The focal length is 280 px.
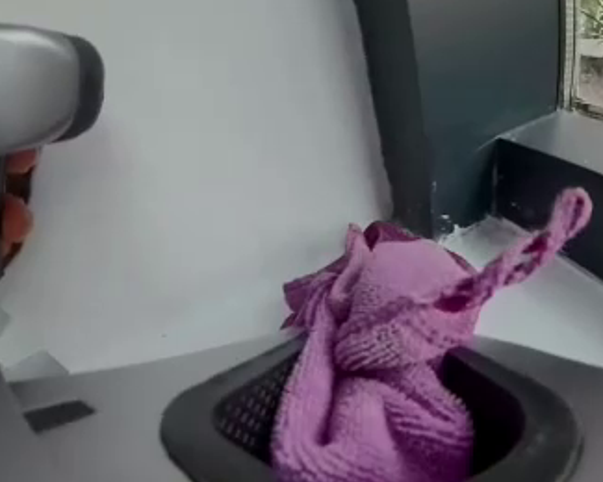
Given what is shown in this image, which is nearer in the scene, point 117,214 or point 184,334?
point 117,214

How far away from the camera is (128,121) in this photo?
4.59 inches

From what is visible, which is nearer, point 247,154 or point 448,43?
point 448,43

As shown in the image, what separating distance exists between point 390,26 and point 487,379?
0.416 ft

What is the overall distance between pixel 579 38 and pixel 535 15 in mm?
51

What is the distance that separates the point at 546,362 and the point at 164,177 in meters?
0.167

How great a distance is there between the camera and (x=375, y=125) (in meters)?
0.140

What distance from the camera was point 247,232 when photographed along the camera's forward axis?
0.161 metres

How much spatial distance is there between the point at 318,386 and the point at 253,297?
10.5cm

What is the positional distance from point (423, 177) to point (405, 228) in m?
0.054

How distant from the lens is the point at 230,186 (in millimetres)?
145

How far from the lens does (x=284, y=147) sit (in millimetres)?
139

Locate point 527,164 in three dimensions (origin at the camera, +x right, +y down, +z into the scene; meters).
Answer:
(0.108, -0.034, 0.103)

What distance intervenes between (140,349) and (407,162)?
0.201 m

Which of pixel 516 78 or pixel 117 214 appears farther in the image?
pixel 117 214

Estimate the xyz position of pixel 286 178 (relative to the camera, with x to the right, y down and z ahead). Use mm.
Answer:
(-9, -33, 149)

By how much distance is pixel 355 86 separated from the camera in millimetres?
126

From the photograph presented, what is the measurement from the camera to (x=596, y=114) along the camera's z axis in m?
0.100

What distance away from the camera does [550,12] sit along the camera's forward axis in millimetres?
76

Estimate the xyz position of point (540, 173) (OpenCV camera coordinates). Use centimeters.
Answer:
(11.1, -2.8, 9.8)

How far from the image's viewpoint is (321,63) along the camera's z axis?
11.8 cm
